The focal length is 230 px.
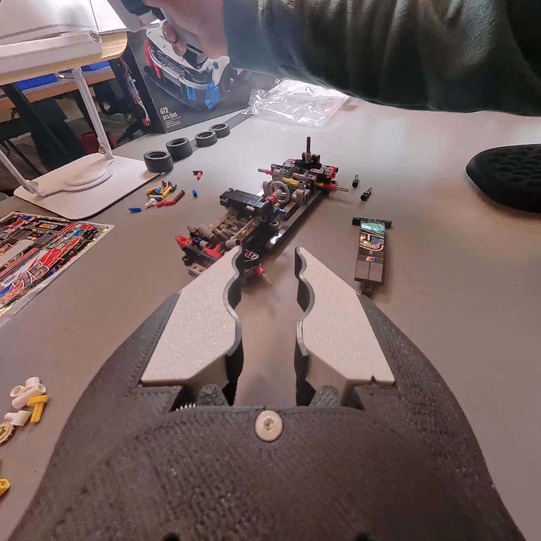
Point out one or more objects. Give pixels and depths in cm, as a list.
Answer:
- black stickered panel [370, 252]: 20.9 cm
- plastic bag [295, 102]: 50.8 cm
- part-built lego chassis [263, 210]: 21.2 cm
- grey table [439, 292]: 19.2 cm
- sticker sheet [44, 252]: 28.1 cm

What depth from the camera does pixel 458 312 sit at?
0.179 m

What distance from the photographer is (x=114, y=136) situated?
96.32 inches

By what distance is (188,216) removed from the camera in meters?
0.301

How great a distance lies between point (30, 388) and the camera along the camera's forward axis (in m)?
0.166

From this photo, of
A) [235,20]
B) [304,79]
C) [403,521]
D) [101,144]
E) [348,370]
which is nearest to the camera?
[403,521]

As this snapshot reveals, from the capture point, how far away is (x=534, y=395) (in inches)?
5.51

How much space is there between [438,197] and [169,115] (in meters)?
0.552

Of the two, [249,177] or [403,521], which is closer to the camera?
[403,521]

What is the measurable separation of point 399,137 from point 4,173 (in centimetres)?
279.9

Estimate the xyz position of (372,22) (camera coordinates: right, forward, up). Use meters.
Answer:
(0.095, 0.212, 0.231)

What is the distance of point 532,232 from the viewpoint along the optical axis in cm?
22.4

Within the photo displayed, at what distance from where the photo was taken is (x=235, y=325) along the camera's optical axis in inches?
3.13

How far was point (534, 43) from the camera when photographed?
0.577 ft

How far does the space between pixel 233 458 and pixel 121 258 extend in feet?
0.898

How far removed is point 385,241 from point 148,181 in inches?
14.53

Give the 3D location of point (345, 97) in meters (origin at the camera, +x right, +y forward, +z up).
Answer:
(0.161, 0.484, 0.369)
